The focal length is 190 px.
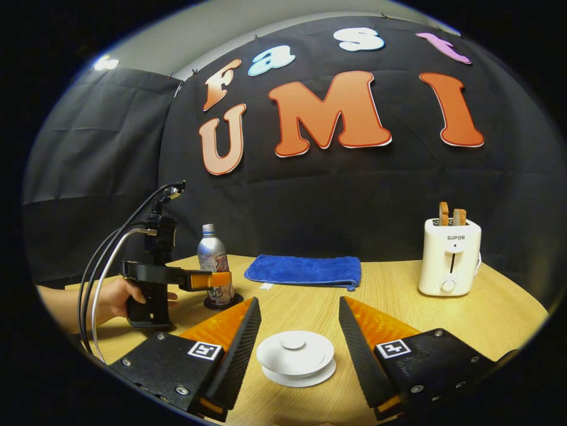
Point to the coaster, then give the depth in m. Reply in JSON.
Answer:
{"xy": [217, 307], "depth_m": 0.333}

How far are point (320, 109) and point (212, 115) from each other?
58.8 centimetres

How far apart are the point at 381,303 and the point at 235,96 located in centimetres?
103.1

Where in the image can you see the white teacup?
[296,355]

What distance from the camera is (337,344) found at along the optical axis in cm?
19.8

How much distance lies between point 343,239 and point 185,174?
2.987 feet

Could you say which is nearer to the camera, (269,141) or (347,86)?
(347,86)

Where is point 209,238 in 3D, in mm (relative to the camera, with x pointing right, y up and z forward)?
(-160, -60, 379)

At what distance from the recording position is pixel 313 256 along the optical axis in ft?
2.165

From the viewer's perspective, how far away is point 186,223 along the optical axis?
3.212 feet

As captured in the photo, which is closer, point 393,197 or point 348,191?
point 393,197

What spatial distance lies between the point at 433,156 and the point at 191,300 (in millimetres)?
799

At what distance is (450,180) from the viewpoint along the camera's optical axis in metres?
0.387

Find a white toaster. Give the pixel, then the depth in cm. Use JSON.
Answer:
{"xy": [449, 261], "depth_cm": 25.0}

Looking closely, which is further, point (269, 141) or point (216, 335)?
point (269, 141)

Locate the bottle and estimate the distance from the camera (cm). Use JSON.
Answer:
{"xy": [210, 254], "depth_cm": 35.6}

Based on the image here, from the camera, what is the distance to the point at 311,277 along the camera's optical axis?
448mm

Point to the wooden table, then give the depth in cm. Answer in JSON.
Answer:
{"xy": [419, 320], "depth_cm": 19.7}

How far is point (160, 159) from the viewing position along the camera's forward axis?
40.23 inches

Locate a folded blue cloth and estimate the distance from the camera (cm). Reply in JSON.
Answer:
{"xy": [303, 270], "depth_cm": 48.9}

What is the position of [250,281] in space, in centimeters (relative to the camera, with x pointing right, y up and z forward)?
(-9.4, -21.1, 47.9)

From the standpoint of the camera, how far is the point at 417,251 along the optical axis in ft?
1.573

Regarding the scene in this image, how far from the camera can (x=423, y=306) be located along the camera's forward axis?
0.754 ft
